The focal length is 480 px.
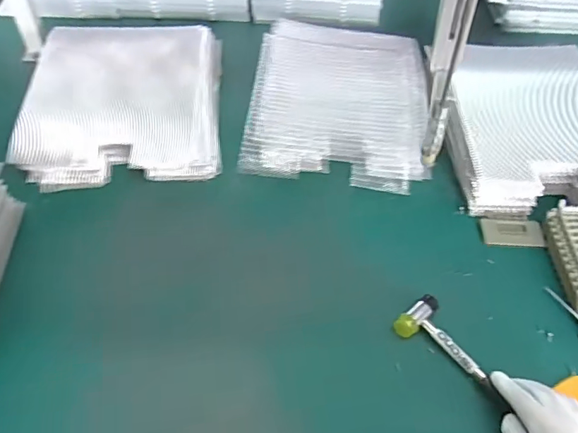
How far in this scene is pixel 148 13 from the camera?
3.132 ft

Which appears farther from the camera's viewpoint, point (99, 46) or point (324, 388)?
point (99, 46)

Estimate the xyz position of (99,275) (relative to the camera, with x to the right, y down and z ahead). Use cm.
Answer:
(-27.8, 8.6, 70.5)

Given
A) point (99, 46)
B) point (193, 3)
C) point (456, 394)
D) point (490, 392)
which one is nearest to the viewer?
point (490, 392)

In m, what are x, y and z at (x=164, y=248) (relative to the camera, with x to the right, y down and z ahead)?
(-0.191, 0.049, 0.740)

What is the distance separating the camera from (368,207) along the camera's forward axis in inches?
28.41

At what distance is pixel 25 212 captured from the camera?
2.141ft

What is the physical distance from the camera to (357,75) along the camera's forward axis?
0.79 metres

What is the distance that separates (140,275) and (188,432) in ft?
0.79

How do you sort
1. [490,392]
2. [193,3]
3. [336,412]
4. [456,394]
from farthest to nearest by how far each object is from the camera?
[193,3] > [336,412] > [456,394] > [490,392]

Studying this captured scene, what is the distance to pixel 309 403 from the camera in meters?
0.70

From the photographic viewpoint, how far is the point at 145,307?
28.62 inches

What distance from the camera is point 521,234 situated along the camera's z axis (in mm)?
677

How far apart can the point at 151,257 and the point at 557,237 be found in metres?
0.58

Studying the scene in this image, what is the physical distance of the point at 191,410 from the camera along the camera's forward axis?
27.78 inches

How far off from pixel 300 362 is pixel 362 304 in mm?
129

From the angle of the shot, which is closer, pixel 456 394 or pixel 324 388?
pixel 456 394

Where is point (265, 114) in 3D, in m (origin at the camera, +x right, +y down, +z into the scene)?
(-0.037, -0.157, 0.739)

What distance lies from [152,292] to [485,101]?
69.0cm

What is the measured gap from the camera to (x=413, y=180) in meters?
0.74

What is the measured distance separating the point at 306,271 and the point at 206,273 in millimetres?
157

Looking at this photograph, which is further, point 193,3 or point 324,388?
point 193,3

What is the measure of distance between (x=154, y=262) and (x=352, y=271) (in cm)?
30.1
